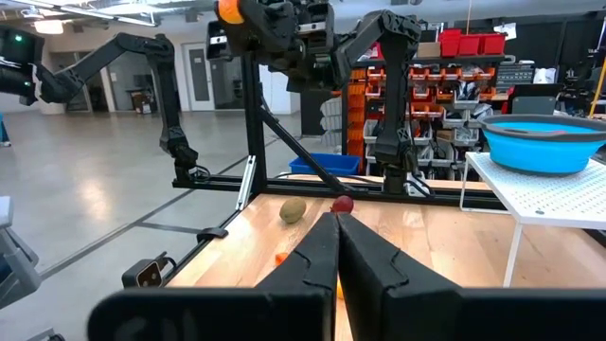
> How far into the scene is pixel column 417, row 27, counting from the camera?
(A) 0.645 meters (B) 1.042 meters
(A) 0.645 meters
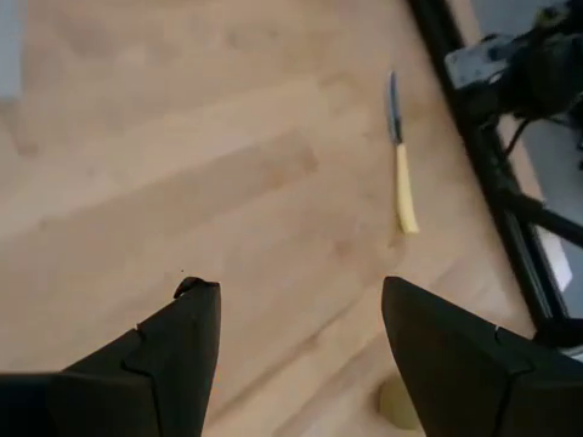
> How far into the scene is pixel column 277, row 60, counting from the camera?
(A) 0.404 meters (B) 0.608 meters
(A) 0.404 meters
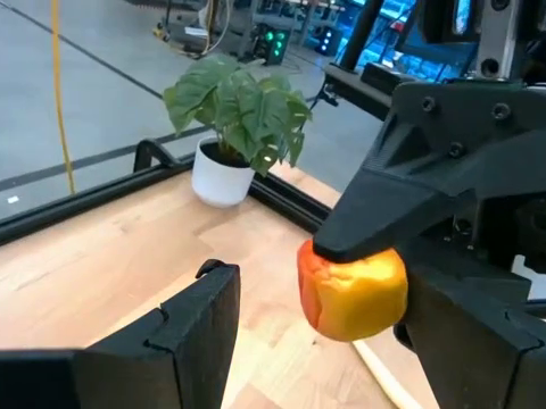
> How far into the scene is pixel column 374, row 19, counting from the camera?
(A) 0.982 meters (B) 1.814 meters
(A) 0.982 meters
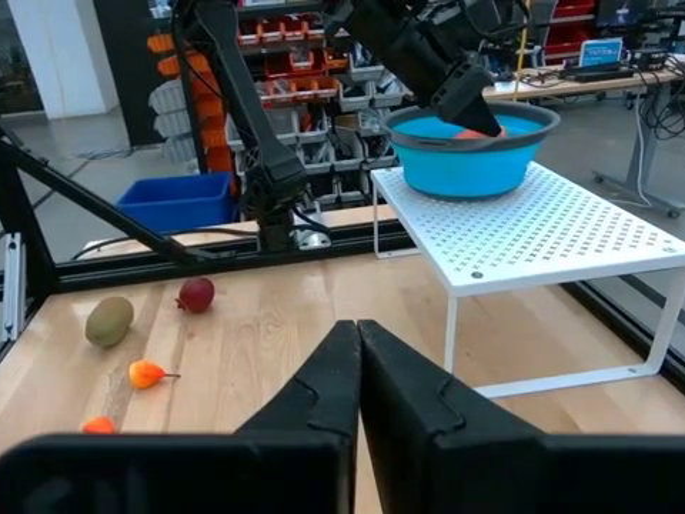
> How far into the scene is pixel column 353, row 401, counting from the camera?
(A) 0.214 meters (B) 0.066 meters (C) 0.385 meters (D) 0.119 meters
(B) 0.066 meters
